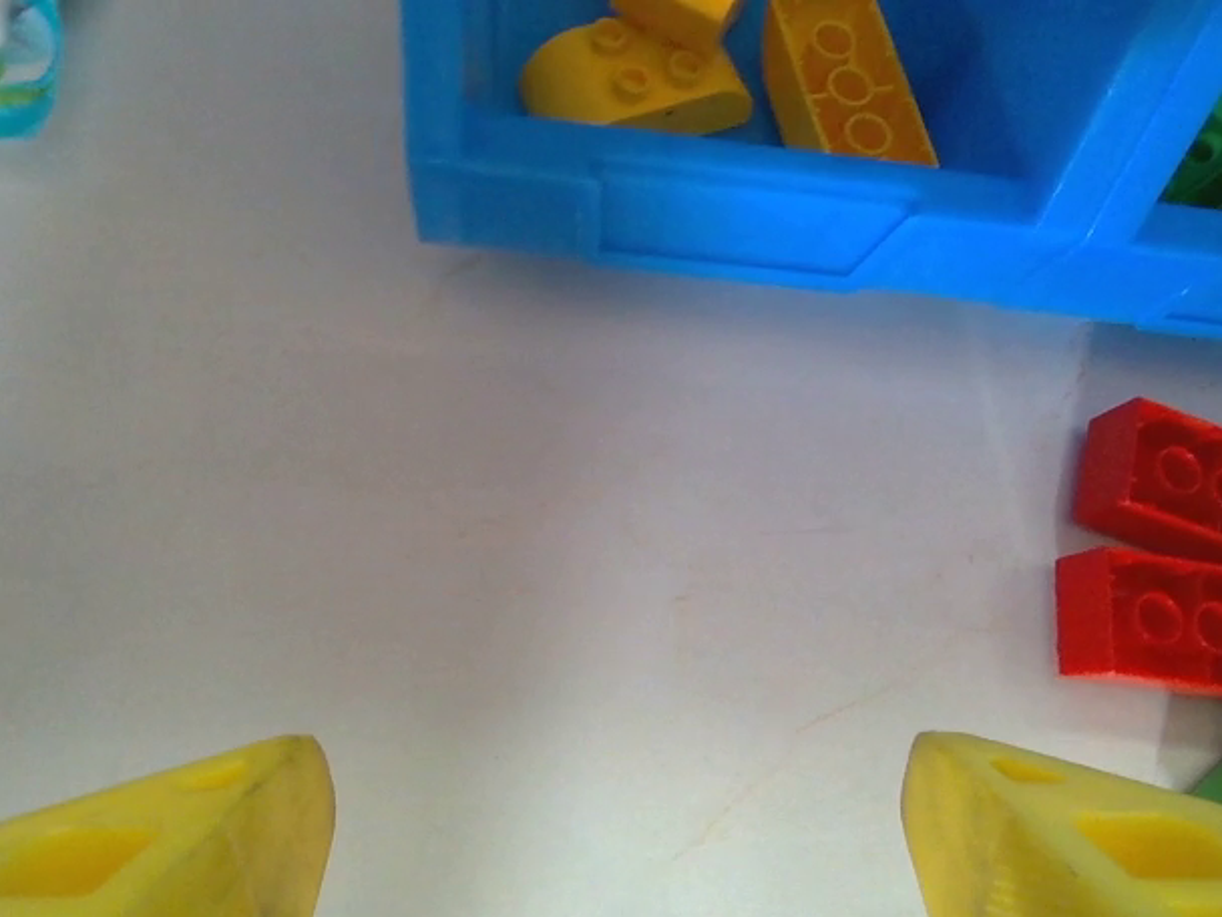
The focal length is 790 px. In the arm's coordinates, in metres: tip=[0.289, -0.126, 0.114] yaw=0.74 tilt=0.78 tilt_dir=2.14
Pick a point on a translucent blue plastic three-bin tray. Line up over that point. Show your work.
Translucent blue plastic three-bin tray: pixel (1066, 109)
Spot straight below the gripper: (548, 757)
Offset right in the picture ≈ 0.103 m
Offset up in the picture ≈ 0.131 m
Picture right, in the arm's axes = (cos(yaw), sin(yaw)) = (cos(0.74), sin(0.74)) = (0.738, 0.674)
Picture up, in the arm's axes = (-sin(yaw), cos(yaw)) = (-0.674, 0.738)
Move = offset right × picture right + offset up × picture up = 0.103 × (0.738, 0.674) + 0.131 × (-0.674, 0.738) = (-0.012, 0.166) m
New position = tip + move = (0.289, -0.126) + (-0.012, 0.166) = (0.277, 0.040) m
Distance to move = √((-0.012)² + 0.166²) = 0.166 m
Lined up to begin with (within 0.02 m)? 0.166 ≥ 0.02, so no
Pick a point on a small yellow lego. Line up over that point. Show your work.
Small yellow lego: pixel (605, 71)
Spot straight below the gripper: (548, 757)
Offset right in the picture ≈ 0.011 m
Offset up in the picture ≈ 0.177 m
Picture right, in the arm's axes = (cos(yaw), sin(yaw)) = (cos(0.74), sin(0.74)) = (0.738, 0.674)
Picture up, in the arm's axes = (-sin(yaw), cos(yaw)) = (-0.674, 0.738)
Move = offset right × picture right + offset up × picture up = 0.011 × (0.738, 0.674) + 0.177 × (-0.674, 0.738) = (-0.111, 0.138) m
New position = tip + move = (0.289, -0.126) + (-0.111, 0.138) = (0.178, 0.012) m
Distance to move = √((-0.111)² + 0.138²) = 0.177 m
Lined up to begin with (within 0.02 m)? 0.177 ≥ 0.02, so no
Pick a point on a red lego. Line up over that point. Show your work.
Red lego: pixel (1146, 618)
Spot straight below the gripper: (548, 757)
Offset right in the picture ≈ 0.146 m
Offset up in the picture ≈ 0.031 m
Picture right, in the arm's axes = (cos(yaw), sin(yaw)) = (cos(0.74), sin(0.74)) = (0.738, 0.674)
Picture up, in the arm's axes = (-sin(yaw), cos(yaw)) = (-0.674, 0.738)
Move = offset right × picture right + offset up × picture up = 0.146 × (0.738, 0.674) + 0.031 × (-0.674, 0.738) = (0.087, 0.121) m
New position = tip + move = (0.289, -0.126) + (0.087, 0.121) = (0.376, -0.005) m
Distance to move = √(0.087² + 0.121²) = 0.149 m
Lined up to begin with (within 0.02 m)? 0.149 ≥ 0.02, so no
